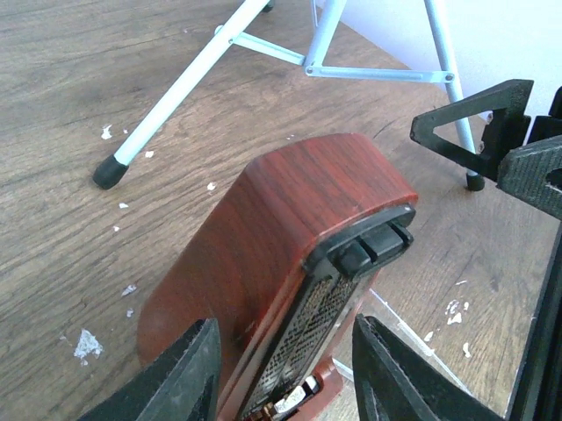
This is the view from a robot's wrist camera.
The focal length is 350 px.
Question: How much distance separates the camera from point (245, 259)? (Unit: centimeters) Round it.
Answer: 8 cm

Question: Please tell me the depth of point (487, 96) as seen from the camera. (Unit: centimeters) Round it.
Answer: 21 cm

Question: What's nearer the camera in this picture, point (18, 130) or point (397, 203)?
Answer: point (397, 203)

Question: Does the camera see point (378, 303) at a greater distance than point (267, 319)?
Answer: yes

